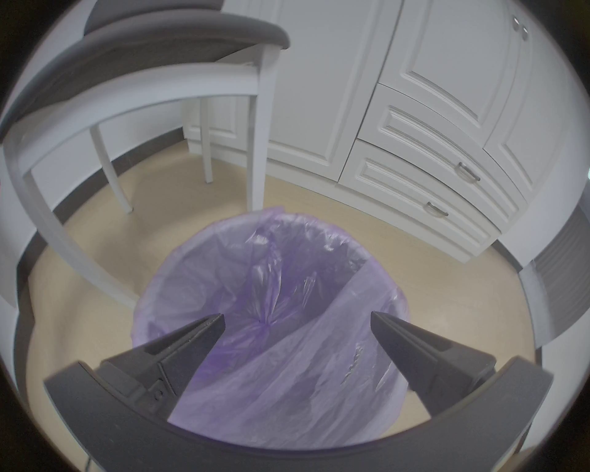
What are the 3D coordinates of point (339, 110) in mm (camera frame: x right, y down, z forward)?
(138, -386, 400)

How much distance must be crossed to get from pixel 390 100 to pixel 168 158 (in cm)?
100.6

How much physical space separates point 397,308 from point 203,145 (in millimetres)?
651

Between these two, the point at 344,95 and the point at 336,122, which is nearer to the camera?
the point at 344,95

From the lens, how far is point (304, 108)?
42.8cm

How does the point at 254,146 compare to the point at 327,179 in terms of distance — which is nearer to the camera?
the point at 254,146

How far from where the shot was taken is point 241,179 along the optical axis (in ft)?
2.05

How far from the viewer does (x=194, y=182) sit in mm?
561

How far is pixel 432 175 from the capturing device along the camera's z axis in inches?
16.19

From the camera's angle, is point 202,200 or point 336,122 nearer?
point 336,122

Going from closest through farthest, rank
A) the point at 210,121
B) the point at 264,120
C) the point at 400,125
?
the point at 264,120 < the point at 400,125 < the point at 210,121

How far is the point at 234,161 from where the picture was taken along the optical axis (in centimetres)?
67.9

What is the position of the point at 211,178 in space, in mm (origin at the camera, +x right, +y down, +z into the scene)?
(-326, -227, 568)

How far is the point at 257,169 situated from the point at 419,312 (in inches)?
22.72

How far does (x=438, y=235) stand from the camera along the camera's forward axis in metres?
0.55

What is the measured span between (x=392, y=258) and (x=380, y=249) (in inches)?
2.11

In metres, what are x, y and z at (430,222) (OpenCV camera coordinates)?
(0.553, -0.058, 0.524)

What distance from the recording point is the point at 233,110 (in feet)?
1.61

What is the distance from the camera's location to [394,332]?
66mm

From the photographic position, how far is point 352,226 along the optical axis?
566 millimetres

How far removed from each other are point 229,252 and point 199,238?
34 mm

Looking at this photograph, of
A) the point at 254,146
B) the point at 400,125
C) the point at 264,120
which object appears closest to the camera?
the point at 264,120

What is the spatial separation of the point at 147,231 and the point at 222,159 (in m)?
0.49
